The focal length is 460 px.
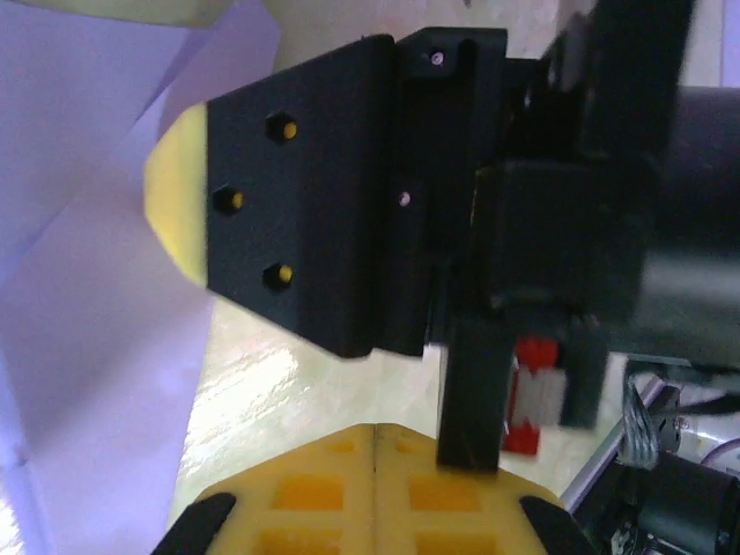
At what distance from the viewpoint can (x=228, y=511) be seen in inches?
2.36

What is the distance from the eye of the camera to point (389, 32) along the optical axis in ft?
0.539

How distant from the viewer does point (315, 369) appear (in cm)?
15.8

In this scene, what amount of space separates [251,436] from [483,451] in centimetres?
9.9

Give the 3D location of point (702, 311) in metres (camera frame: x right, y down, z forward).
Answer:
(0.049, 0.005, 0.067)

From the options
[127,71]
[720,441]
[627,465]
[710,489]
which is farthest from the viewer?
[720,441]

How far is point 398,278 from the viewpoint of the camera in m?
0.089

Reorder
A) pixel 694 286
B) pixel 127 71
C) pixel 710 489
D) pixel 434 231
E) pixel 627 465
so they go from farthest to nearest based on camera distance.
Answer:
1. pixel 627 465
2. pixel 710 489
3. pixel 127 71
4. pixel 434 231
5. pixel 694 286

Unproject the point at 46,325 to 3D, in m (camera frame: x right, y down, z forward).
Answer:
(-0.077, 0.011, 0.106)

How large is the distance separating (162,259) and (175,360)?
2.8 centimetres

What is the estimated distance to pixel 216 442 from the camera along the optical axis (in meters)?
0.137

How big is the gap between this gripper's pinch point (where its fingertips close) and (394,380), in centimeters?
9.0

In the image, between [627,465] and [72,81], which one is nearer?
[72,81]

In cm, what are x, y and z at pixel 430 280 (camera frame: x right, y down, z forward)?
(1.2, 0.1, 8.9)

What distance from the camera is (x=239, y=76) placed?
0.130 m

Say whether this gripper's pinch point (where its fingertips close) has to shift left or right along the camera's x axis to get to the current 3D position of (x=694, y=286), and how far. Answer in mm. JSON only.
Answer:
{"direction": "right", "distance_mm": 46}

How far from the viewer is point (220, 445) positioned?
0.453 feet

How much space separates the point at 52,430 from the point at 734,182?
14.6cm

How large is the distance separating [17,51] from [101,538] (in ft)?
0.394

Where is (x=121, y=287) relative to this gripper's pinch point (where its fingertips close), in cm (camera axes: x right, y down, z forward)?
(-6.5, -2.7, 2.1)

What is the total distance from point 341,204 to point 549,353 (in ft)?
0.141

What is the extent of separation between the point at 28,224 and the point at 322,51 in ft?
0.322

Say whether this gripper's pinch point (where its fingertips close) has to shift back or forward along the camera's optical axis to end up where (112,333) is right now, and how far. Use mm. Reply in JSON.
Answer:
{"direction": "forward", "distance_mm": 21}

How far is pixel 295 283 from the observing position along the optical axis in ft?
0.287

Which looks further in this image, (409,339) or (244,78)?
(244,78)

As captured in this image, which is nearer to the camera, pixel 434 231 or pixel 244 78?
pixel 434 231

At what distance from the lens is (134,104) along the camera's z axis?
0.114 meters
